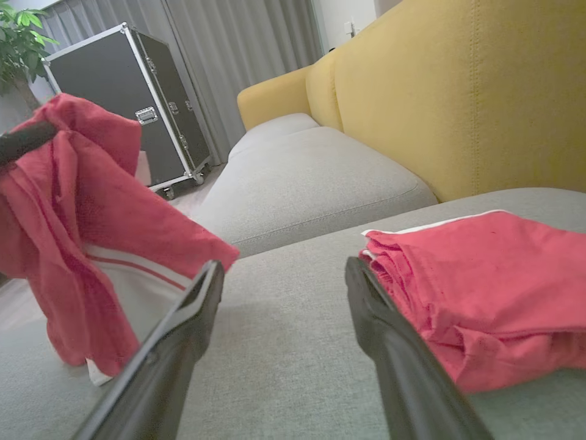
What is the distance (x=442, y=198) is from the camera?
1.992 feet

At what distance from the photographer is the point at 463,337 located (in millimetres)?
161

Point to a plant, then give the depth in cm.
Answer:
(0, 36), 230.6 cm

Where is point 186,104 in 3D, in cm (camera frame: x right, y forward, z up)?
(-106.9, 306.0, 115.0)

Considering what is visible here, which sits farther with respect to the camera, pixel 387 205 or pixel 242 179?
pixel 242 179

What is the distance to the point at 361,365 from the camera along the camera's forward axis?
0.202 m

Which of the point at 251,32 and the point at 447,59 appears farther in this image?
the point at 251,32

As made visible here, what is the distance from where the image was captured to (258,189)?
0.744 m

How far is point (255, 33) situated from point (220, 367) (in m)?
3.602

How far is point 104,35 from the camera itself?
2152 mm

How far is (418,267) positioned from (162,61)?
3.119 meters

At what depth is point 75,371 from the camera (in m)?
0.274

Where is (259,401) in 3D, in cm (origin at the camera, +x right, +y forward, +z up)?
(-2.3, 19.5, -12.4)

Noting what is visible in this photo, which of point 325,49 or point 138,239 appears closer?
point 138,239

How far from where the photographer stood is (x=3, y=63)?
95.72 inches

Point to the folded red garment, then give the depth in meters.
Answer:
[512, 287], 0.182 meters

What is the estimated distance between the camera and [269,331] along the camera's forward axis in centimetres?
25.3

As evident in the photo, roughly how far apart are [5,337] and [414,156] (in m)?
0.804

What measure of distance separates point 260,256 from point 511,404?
29.9 centimetres

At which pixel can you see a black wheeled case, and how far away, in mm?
(133,98), 2326 mm
